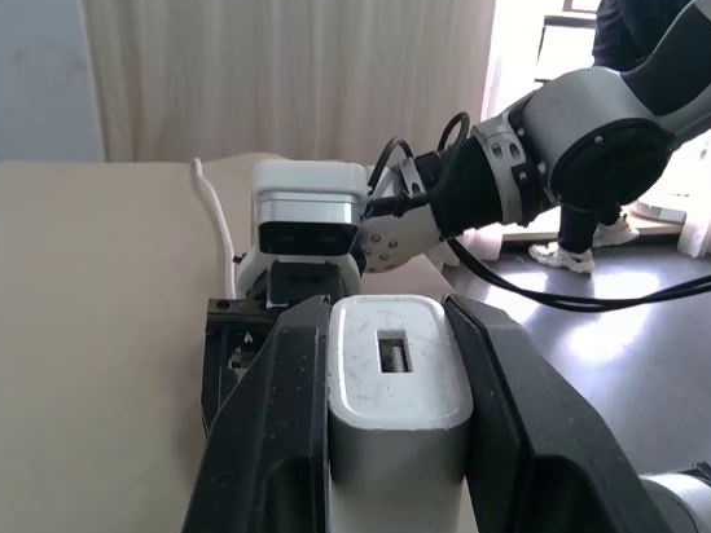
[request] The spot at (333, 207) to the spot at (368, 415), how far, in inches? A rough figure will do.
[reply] approximately 6 in
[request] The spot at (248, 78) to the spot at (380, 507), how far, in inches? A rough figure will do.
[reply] approximately 53 in
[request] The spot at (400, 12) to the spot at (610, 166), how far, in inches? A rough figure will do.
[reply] approximately 46 in
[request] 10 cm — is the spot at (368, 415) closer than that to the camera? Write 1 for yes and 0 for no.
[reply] 1
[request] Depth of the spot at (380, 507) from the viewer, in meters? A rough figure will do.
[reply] approximately 0.08 m
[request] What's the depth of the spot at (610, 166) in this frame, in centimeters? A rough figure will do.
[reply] approximately 29 cm
